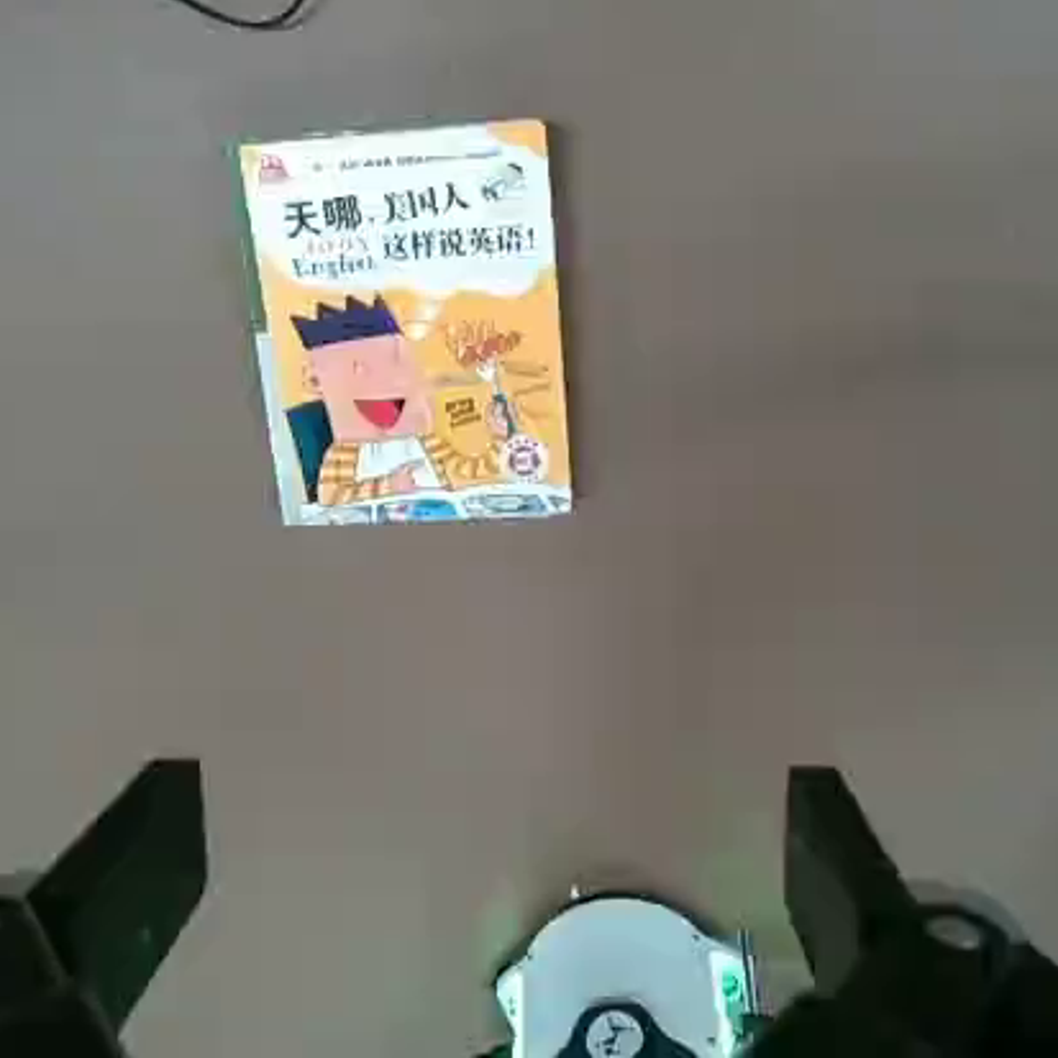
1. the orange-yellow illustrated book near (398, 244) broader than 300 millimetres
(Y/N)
N.
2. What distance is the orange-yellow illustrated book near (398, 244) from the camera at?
It's 0.568 metres away.
